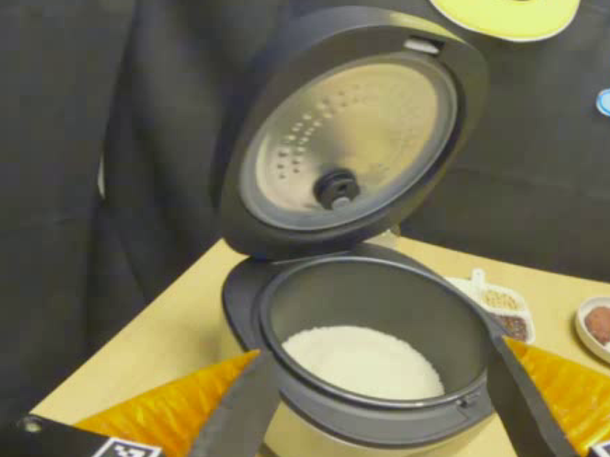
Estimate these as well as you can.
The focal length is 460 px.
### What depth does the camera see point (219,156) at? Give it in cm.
32.5 centimeters

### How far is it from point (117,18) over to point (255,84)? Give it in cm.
64.7 centimeters

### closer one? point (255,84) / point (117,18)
point (255,84)

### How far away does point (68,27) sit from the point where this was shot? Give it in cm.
63.8 centimeters

